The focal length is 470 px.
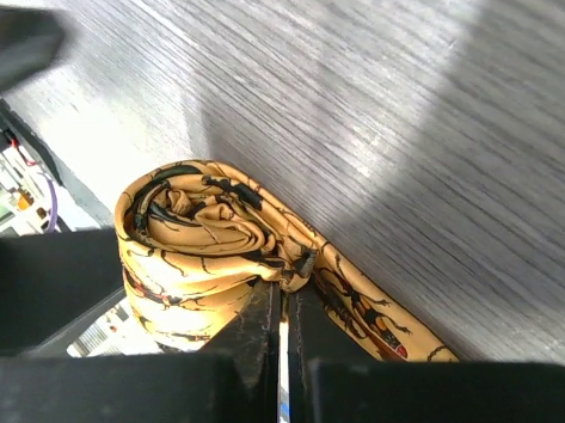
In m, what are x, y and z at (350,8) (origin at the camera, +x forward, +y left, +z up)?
(0.073, -0.011, 0.031)

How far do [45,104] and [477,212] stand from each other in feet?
1.021

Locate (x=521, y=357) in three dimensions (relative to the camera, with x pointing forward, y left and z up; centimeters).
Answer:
(9.5, -5.0, -3.1)

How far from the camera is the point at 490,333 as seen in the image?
98mm

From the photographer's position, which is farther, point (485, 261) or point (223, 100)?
point (223, 100)

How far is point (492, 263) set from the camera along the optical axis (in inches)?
3.31

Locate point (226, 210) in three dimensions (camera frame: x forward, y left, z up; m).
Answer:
(0.139, 0.016, 0.000)

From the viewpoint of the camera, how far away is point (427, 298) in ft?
0.357

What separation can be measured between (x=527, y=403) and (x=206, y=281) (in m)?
0.105

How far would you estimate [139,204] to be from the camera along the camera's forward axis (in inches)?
5.49

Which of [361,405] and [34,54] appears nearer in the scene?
[361,405]

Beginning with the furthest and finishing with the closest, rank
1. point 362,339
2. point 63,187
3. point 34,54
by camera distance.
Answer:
point 63,187
point 362,339
point 34,54

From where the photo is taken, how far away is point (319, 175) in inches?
4.36

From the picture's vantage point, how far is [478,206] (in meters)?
0.078

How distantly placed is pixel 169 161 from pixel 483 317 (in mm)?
138

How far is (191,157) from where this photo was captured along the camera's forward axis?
0.169 meters

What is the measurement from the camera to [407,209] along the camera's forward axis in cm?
9.3

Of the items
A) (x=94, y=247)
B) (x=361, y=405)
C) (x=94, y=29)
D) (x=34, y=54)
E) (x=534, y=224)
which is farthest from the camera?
(x=94, y=247)

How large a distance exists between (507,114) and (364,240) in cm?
5.5

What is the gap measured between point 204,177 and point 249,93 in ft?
0.126

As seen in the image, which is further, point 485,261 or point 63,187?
point 63,187

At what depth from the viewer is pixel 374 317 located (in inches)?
4.81

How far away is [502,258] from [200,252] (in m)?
0.079
